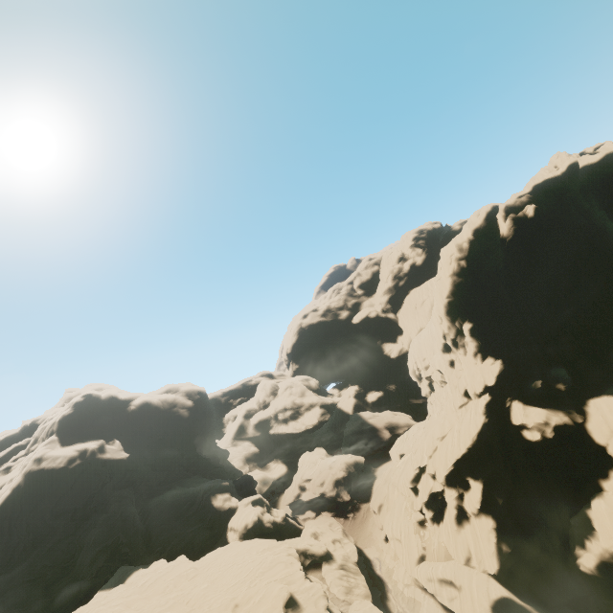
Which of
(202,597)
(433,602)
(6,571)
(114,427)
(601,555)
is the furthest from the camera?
(114,427)

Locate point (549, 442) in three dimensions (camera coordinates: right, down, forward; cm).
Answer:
(2504, 1398, 3161)

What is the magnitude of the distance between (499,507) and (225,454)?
59724mm

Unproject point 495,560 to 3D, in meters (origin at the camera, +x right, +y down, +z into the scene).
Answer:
(19.07, 25.63, 30.89)

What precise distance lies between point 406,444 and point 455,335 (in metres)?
29.4

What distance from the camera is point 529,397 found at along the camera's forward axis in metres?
34.7

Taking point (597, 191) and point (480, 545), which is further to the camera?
point (597, 191)

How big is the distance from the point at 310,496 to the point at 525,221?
199ft

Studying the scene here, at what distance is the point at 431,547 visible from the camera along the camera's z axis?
3872 centimetres

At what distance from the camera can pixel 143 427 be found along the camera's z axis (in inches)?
2598

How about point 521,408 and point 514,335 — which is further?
point 514,335

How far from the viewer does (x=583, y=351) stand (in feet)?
120

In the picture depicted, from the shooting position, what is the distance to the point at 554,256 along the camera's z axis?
36250 millimetres

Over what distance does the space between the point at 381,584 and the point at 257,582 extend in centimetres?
1949

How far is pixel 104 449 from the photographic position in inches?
2103

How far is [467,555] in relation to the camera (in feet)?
111

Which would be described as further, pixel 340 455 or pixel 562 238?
pixel 340 455

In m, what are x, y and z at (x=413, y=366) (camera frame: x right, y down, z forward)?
(23.32, 13.07, 66.94)

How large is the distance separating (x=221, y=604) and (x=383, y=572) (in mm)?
24547

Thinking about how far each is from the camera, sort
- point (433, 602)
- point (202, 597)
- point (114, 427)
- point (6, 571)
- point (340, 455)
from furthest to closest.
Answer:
point (340, 455)
point (114, 427)
point (6, 571)
point (433, 602)
point (202, 597)

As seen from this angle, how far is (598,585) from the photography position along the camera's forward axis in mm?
25891

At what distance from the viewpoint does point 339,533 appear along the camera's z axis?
157ft

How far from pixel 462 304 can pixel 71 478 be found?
63.4 m
